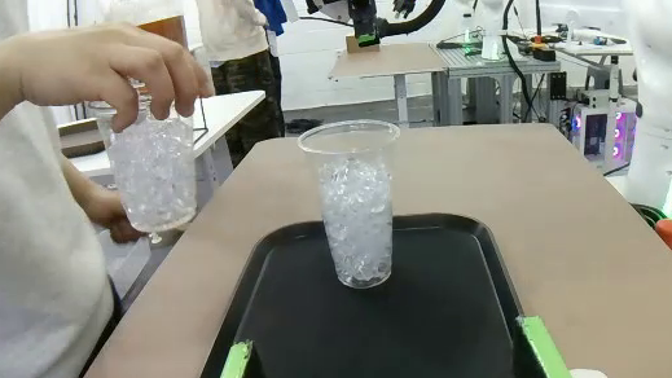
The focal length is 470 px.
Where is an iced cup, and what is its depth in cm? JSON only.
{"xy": [356, 205], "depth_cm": 41.0}
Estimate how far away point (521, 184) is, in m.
0.640
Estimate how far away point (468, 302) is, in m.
0.423
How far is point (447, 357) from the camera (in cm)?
36.0
